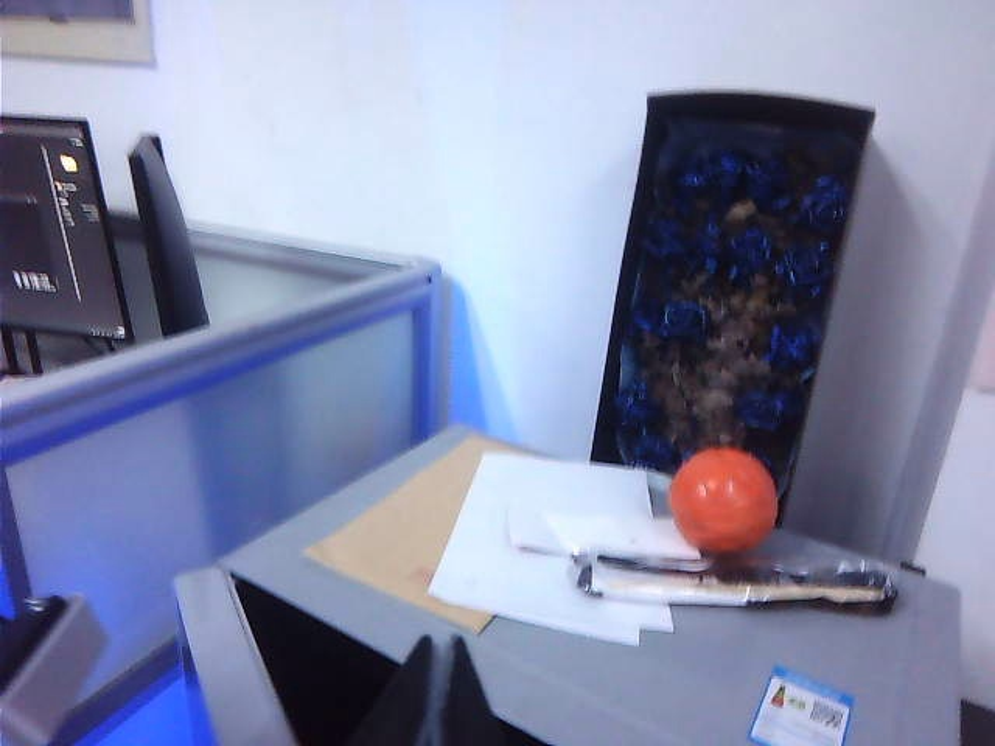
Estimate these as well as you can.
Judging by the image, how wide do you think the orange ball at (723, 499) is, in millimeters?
74 mm
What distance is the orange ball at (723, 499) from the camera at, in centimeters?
50.1 cm
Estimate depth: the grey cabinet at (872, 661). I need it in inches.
17.2 in
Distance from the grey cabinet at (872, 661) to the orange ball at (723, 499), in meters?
0.130 m
